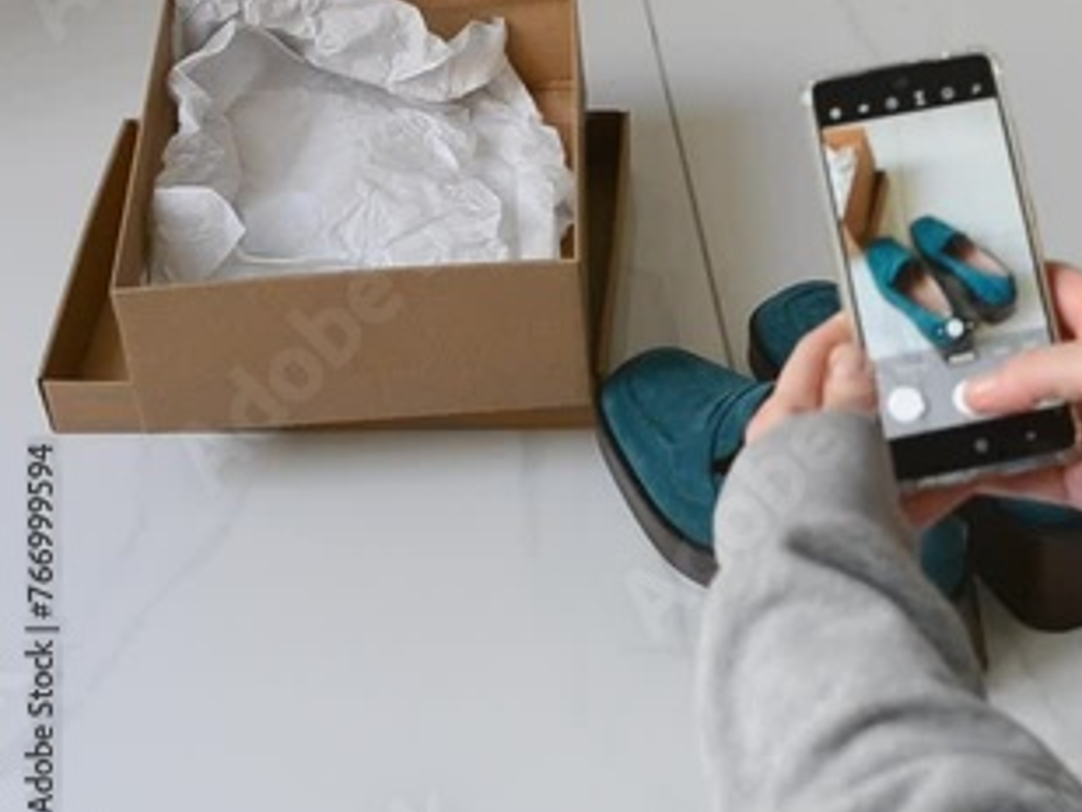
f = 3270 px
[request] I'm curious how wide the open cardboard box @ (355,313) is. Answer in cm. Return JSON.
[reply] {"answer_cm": 30.6}
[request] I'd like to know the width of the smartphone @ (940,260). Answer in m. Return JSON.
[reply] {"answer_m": 0.085}
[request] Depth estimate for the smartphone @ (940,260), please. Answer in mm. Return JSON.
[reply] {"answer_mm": 1384}
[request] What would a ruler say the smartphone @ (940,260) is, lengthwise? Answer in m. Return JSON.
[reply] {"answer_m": 0.178}
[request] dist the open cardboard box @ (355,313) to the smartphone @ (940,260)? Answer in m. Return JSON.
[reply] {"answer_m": 0.323}
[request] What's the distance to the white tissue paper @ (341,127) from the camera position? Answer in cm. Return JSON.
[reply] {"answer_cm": 171.9}
